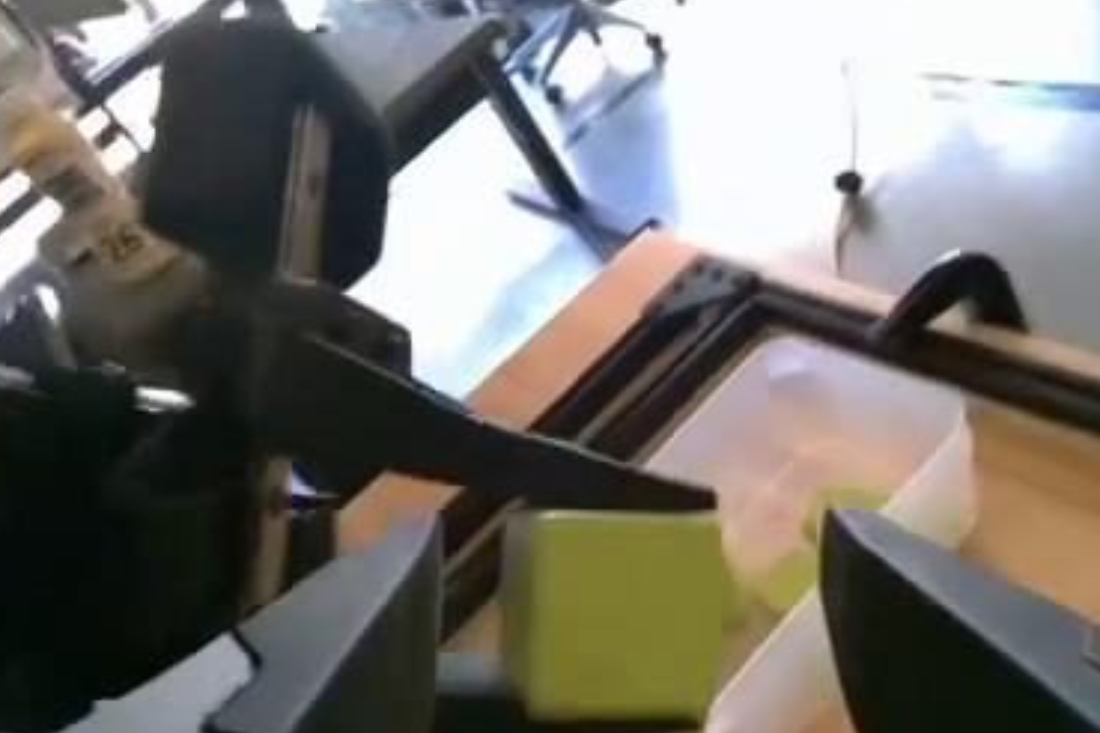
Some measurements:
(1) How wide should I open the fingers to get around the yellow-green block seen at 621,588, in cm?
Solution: 3.6 centimeters
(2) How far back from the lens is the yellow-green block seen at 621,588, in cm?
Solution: 15.3 centimeters
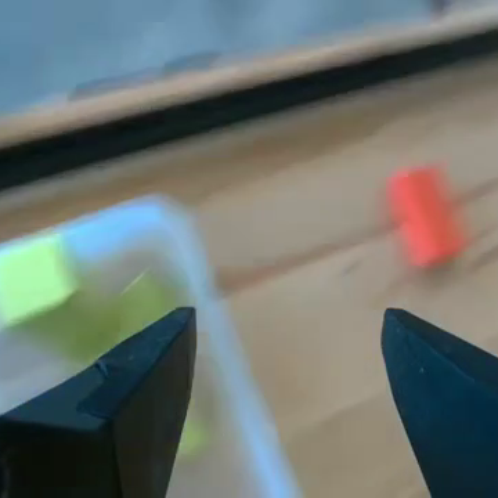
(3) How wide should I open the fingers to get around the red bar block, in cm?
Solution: 3.7 centimeters
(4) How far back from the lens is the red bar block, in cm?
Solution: 28.7 centimeters
